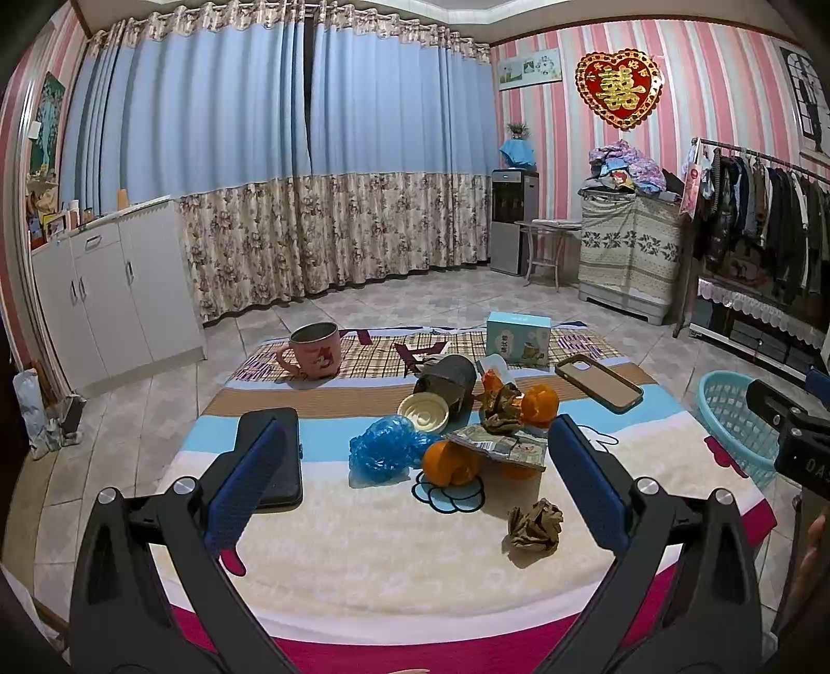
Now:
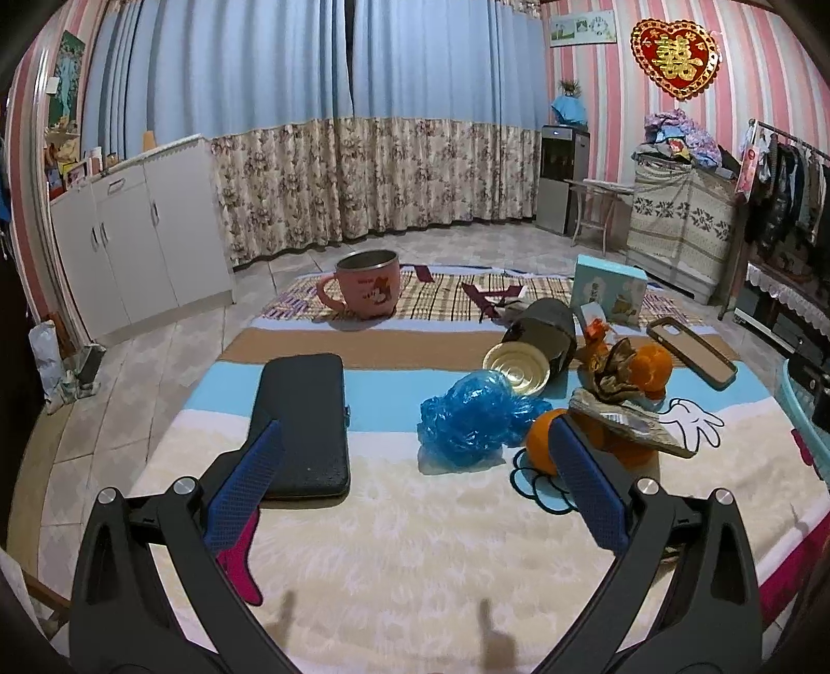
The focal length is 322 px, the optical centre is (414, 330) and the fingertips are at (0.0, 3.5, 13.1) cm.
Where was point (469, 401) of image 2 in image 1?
[377, 437]
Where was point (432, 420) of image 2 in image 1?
[355, 451]
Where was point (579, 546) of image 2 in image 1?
[461, 536]
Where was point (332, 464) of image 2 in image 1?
[289, 483]
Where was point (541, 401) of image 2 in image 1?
[438, 435]
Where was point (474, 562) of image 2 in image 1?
[382, 546]
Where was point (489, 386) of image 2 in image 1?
[393, 427]
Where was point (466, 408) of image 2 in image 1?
[376, 441]
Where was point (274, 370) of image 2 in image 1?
[248, 420]
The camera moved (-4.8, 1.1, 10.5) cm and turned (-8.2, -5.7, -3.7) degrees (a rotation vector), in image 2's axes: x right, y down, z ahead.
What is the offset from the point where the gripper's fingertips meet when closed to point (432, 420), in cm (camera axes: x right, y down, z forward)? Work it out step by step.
Same point in image 1: (355, 451)
Lens distortion: too large to triangulate
Depth by eye: about 21.8 cm
Right of the camera: about 1.2 cm
Down from the camera: about 6.3 cm
Offset = (right, down, depth) - fingertips = (1.2, 6.3, 21.8) - (0.0, 3.5, 13.1) = (1.2, 2.8, 8.7) cm
Is that point where the fingertips would close? no
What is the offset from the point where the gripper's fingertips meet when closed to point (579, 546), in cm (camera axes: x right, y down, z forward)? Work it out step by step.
Same point in image 1: (461, 536)
Lens distortion: too large to triangulate
Depth by eye: about 14.6 cm
Right of the camera: about 10.2 cm
Down from the camera: about 13.4 cm
Offset = (right, down, depth) - fingertips = (10.2, 13.4, 14.6) - (0.0, 3.5, 13.1) = (10.2, 9.9, 1.5) cm
Is that point where the fingertips would close? no
